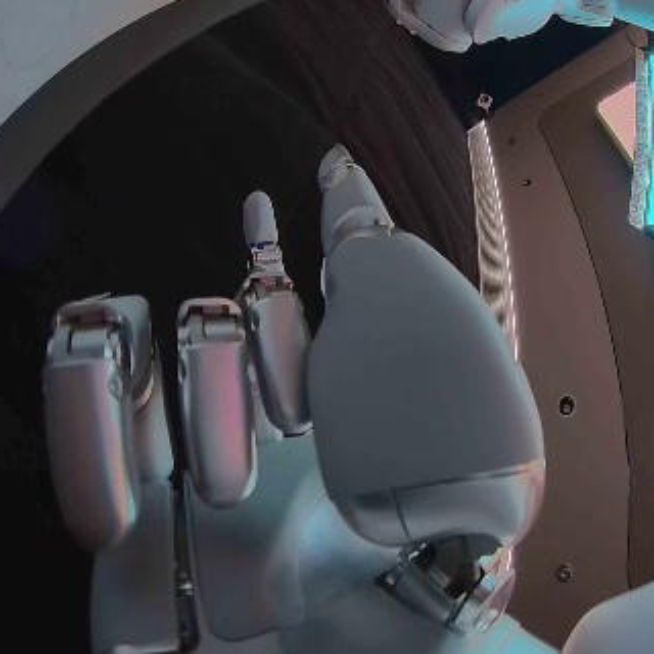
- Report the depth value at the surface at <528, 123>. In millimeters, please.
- Somewhere near 1830 mm.
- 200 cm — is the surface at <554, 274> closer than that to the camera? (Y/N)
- Y.
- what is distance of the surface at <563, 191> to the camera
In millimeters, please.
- The depth is 1361 mm.
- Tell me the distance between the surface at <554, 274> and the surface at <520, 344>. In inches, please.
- Best guess: 15.8 in.
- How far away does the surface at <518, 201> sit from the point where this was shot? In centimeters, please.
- Somewhere near 166.8 cm.
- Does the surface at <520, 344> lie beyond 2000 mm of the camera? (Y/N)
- N.
